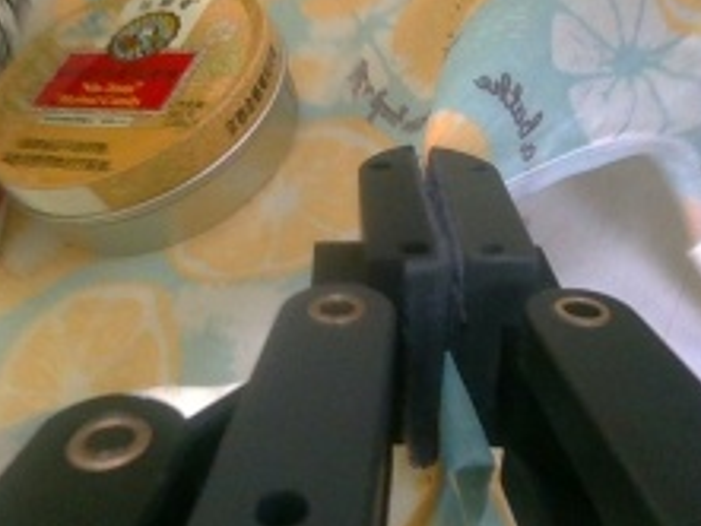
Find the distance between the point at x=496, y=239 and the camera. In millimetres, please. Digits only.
93
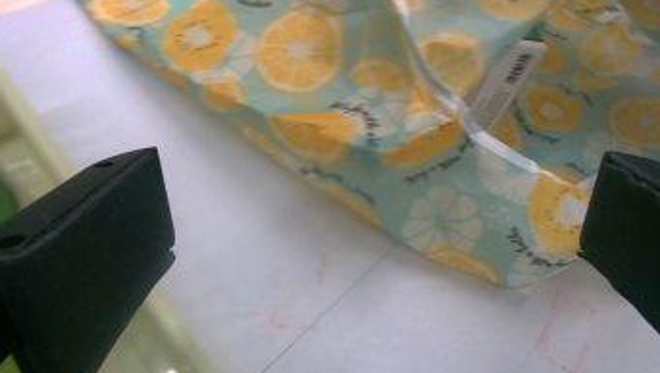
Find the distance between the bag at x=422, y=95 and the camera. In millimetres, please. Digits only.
197
